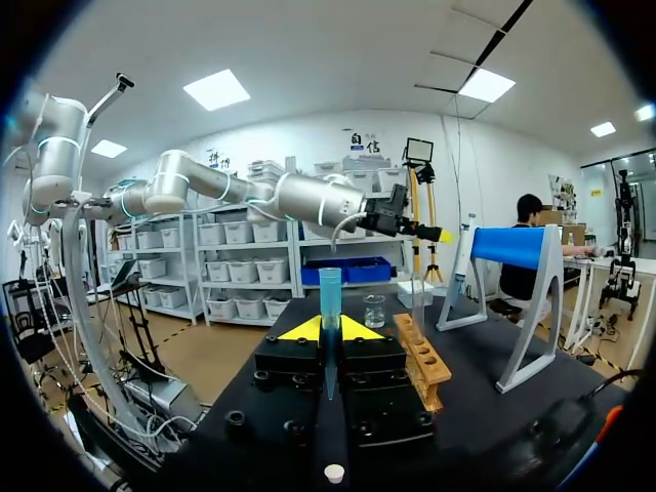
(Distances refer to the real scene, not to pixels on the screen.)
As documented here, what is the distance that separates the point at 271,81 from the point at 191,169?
1.919m

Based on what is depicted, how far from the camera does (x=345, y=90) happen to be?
2062mm

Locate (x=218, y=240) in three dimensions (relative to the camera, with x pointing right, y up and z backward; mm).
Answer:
(-1239, -13, -2139)

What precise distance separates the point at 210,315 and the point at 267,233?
4.065 feet

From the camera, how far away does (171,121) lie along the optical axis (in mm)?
1986

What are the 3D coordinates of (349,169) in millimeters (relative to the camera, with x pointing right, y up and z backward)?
(204, 842, -2523)

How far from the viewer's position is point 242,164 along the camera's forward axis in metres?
2.608

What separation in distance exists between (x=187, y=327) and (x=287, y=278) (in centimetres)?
145.7

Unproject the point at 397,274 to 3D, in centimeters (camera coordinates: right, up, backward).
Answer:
(66.7, -35.9, -213.3)

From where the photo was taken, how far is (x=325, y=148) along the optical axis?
2542mm

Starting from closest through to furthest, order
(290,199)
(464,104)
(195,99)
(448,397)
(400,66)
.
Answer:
(448,397) < (290,199) < (400,66) < (195,99) < (464,104)

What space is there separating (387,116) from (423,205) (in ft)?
4.206

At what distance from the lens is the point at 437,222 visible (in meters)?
2.482

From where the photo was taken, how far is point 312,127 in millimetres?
2541

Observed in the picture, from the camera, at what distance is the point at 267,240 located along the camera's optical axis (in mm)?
2120

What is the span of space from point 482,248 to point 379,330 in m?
0.345

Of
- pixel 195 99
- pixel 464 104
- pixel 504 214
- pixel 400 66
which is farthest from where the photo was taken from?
pixel 504 214

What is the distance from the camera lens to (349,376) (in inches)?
2.82

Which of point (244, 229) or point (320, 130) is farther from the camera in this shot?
point (320, 130)

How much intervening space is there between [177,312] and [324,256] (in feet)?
6.977

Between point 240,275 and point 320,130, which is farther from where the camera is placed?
point 320,130

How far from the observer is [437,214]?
2.480 meters
